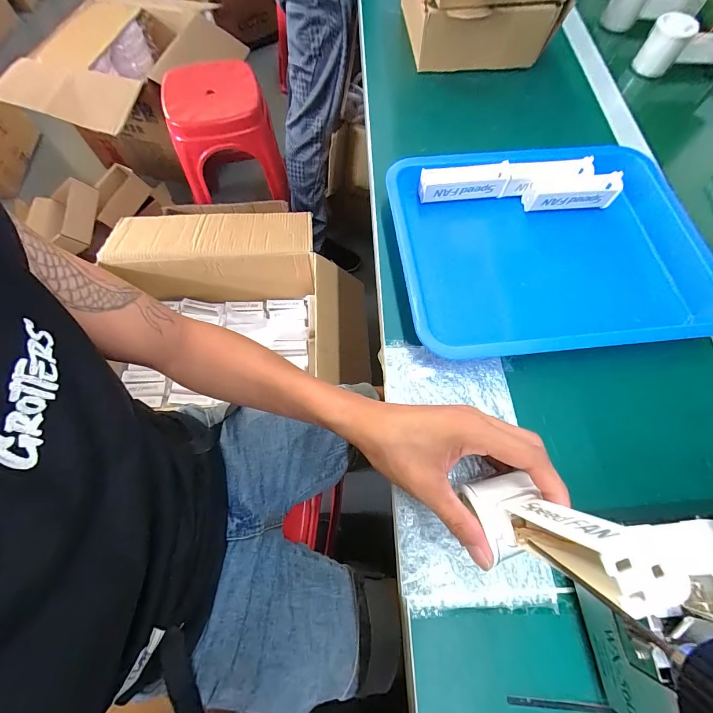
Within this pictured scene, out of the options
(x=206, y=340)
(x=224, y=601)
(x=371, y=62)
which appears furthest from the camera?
(x=371, y=62)

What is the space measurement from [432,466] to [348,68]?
1.017m

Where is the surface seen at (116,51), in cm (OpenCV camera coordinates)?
(-96.5, -122.3, 133.5)

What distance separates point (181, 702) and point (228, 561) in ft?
0.450

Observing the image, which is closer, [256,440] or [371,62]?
[256,440]

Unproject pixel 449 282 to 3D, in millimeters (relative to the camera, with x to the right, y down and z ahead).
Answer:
(136, -107, 483)

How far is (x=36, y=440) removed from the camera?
0.207 m

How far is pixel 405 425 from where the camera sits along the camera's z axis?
25.2 centimetres

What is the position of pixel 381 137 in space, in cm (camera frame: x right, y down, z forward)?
(4.6, -41.3, 62.8)

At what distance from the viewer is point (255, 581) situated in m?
0.415

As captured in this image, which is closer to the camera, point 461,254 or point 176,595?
point 176,595

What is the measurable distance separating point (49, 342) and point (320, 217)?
1024 mm

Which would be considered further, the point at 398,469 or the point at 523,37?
the point at 523,37

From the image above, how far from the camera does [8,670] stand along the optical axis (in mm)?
169

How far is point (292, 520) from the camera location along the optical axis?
0.529 metres

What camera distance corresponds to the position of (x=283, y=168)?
3.509 ft

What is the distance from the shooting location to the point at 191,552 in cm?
38.0

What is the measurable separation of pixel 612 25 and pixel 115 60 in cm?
173.1

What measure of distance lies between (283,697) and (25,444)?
0.423m

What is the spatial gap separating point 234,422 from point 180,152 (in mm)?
979

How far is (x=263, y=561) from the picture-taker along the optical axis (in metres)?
0.430

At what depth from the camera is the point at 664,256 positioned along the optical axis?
1.359 feet

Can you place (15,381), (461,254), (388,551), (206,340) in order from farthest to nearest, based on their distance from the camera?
(388,551), (461,254), (206,340), (15,381)
